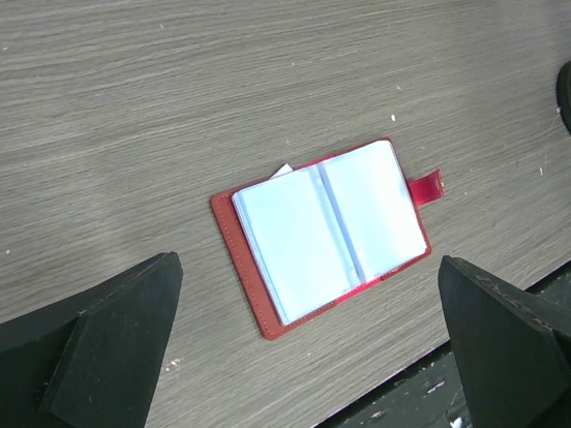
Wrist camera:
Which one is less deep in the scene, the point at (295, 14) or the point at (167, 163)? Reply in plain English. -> Pretty sure it's the point at (167, 163).
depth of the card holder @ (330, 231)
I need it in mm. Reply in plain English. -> Around 325 millimeters.
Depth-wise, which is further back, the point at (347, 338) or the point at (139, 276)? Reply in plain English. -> I'd go with the point at (347, 338).
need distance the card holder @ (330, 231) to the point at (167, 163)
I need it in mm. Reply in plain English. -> Just about 122 millimeters.
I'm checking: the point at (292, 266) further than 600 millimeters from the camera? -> No.
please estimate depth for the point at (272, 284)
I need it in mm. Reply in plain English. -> The depth is 302 millimeters.
